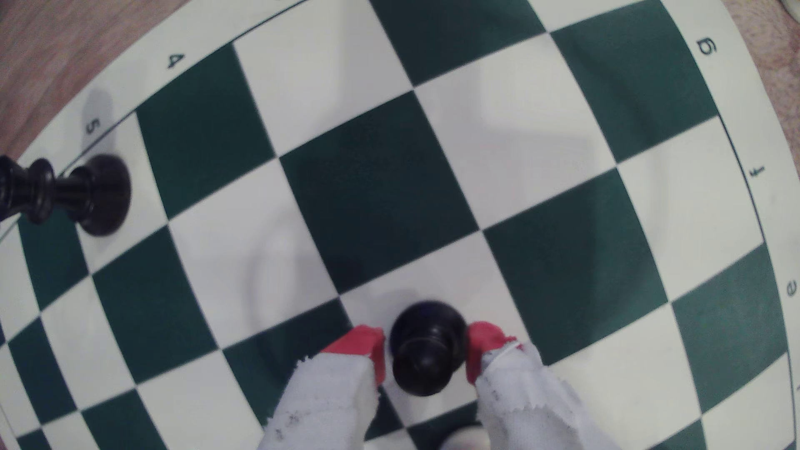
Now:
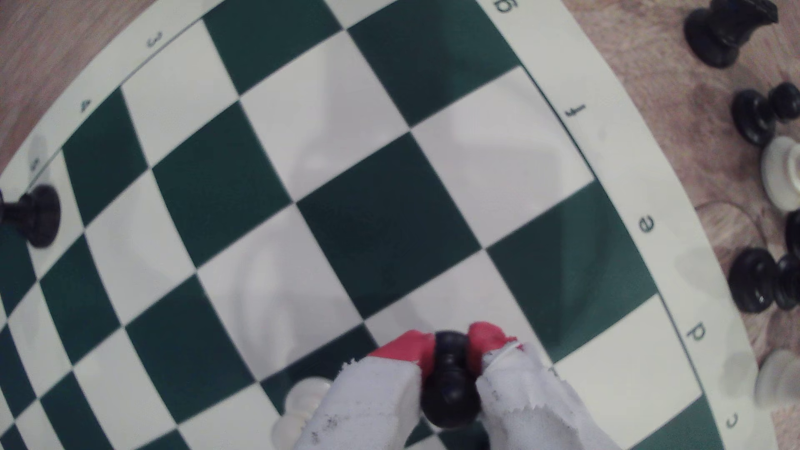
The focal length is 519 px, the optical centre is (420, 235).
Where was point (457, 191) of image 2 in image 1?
[654, 239]
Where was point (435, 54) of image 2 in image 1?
[643, 84]
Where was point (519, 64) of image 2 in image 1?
[716, 113]
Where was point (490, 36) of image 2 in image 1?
[693, 76]
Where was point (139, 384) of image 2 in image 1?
[235, 418]
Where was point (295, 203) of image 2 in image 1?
[481, 230]
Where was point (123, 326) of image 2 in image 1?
[219, 349]
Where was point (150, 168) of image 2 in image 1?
[277, 156]
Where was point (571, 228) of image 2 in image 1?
[740, 288]
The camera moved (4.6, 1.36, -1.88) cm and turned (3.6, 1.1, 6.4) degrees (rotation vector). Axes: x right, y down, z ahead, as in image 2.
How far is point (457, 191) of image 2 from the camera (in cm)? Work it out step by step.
In image 1: (654, 239)
Lens distortion: too large to triangulate
Depth ≈ 13.5 cm
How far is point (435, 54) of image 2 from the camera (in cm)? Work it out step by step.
In image 1: (643, 84)
Lens distortion: too large to triangulate
Depth ≈ 13.7 cm
